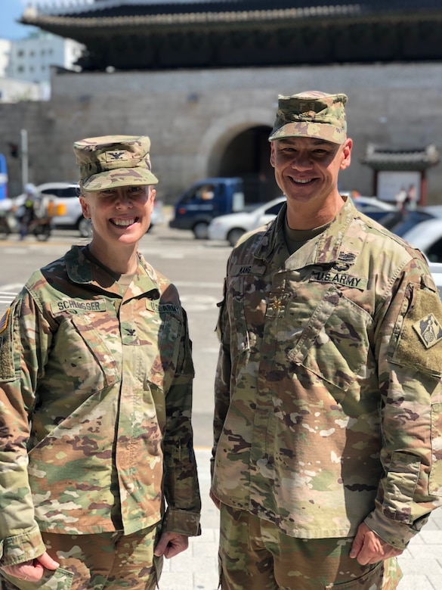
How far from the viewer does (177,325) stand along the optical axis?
8.53 ft

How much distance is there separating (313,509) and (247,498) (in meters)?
0.26

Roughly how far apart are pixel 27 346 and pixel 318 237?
101 centimetres

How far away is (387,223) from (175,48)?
2231 cm

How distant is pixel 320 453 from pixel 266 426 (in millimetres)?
206

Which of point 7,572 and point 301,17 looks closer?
point 7,572

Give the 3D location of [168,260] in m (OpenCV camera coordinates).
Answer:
(-1.10, -0.73, 15.71)

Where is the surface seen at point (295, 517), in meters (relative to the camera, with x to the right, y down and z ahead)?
(0.24, 0.71, 2.38)

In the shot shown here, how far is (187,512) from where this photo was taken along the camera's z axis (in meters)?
2.60

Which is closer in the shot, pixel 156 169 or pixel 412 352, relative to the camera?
pixel 412 352

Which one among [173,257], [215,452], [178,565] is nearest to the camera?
[215,452]

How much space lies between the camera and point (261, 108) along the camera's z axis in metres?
28.8

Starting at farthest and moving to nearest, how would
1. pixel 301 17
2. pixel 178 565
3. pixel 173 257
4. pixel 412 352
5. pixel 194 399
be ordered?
pixel 301 17
pixel 173 257
pixel 194 399
pixel 178 565
pixel 412 352

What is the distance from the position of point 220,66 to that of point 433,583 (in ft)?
95.0

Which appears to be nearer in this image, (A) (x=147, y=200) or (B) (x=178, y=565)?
(A) (x=147, y=200)

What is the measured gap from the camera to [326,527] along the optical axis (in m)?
2.36

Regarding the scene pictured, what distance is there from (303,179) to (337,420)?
782 mm

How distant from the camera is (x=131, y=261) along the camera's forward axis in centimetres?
256

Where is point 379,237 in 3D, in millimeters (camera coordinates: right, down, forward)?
(520, -190, 2436)

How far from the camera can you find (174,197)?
100 feet

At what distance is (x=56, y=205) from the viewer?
68.7ft

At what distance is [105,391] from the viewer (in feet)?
7.88

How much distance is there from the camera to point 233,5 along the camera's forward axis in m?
29.5
